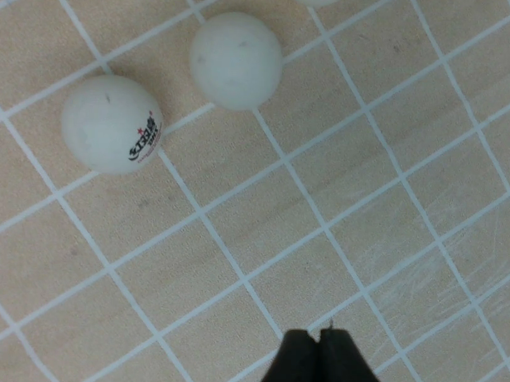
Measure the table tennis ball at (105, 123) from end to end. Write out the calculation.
Actual size ≈ 3.8 cm
Edges: (61, 117), (160, 131)
Size in the image = √((160 − 61)² + (131 − 117)²) = 100 px
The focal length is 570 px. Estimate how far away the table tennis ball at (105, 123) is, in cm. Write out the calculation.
Distance from the camera = focal length × actual size / size in the image = 570 × 3.8 / 100 = 21.7 cm
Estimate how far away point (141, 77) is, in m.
0.257
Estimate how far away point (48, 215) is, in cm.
25.2
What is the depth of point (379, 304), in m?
0.293
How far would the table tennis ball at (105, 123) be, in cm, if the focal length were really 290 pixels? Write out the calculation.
Distance from the camera = focal length × actual size / size in the image = 290 × 3.8 / 100 = 11.0 cm
